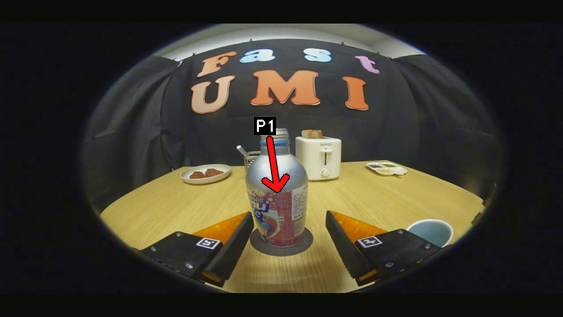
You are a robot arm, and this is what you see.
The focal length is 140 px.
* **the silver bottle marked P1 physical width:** 7 cm
